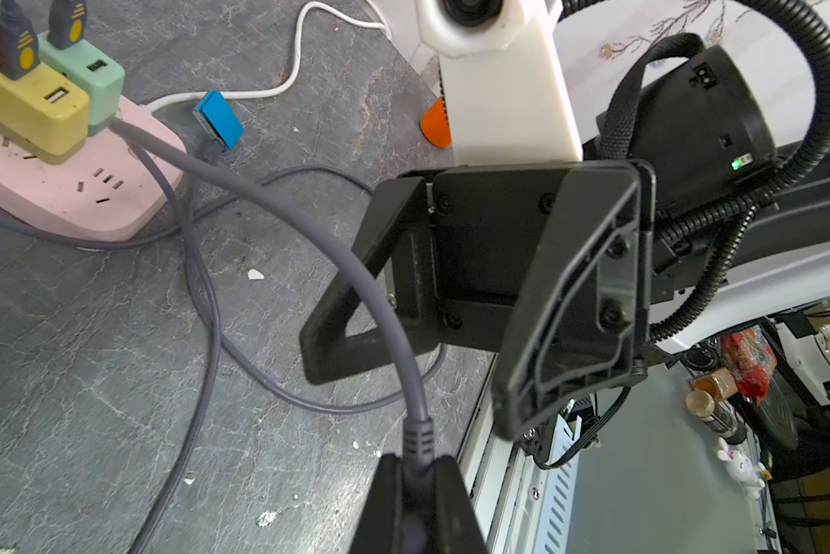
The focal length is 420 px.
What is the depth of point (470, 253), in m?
0.168
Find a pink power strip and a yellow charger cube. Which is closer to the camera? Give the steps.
Pink power strip: at (92, 197), depth ≈ 26.0 cm
Yellow charger cube: at (38, 105), depth ≈ 22.2 cm
Compare the depths: 22.2 < 26.0
Answer: yellow charger cube
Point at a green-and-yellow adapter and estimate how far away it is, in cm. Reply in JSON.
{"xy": [92, 71], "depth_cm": 24.8}
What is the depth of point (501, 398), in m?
0.093
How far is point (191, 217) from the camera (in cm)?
31.9
